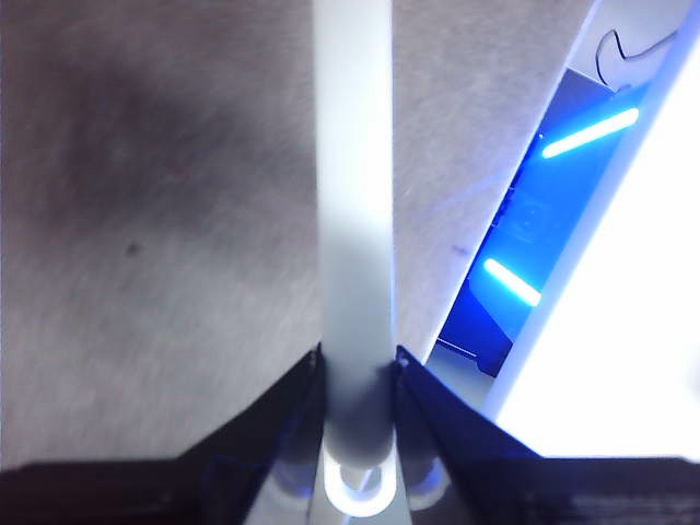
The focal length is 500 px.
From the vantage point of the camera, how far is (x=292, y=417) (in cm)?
9.3

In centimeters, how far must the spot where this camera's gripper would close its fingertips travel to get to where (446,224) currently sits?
12.9

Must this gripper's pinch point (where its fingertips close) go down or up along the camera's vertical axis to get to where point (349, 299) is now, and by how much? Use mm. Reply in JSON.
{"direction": "up", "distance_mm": 19}

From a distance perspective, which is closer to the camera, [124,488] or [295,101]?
[124,488]

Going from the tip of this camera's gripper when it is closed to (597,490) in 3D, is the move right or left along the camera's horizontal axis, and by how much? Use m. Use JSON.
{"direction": "right", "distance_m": 0.026}

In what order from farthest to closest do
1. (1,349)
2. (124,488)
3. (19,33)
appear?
1. (1,349)
2. (19,33)
3. (124,488)

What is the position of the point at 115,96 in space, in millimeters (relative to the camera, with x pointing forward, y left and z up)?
(229, 111, 77)

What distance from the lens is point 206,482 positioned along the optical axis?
2.13 inches

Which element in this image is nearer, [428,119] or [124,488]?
[124,488]

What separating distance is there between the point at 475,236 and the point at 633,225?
0.268 ft

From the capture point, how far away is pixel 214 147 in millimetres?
234

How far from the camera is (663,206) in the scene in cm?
25.2

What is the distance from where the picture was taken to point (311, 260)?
0.802 ft

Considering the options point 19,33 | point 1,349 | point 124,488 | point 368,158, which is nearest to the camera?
point 124,488

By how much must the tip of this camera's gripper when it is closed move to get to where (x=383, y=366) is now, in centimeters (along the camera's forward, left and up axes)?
(-1.9, -0.6, 0.3)

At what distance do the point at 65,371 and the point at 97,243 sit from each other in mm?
67

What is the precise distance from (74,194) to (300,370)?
18.0 centimetres

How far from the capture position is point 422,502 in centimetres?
9.7

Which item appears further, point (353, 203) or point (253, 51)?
point (253, 51)

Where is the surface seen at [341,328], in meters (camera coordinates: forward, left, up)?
(0.112, 0.004, -0.015)

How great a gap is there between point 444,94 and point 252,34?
93 millimetres

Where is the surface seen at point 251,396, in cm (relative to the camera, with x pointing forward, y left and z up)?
(25.3, 5.4, -6.8)

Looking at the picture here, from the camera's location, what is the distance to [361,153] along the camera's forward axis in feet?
0.35

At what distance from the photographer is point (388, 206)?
0.11 meters

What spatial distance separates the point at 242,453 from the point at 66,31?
0.23 metres

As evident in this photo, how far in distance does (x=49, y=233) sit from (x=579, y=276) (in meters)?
0.26

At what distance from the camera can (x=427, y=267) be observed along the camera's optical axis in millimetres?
248
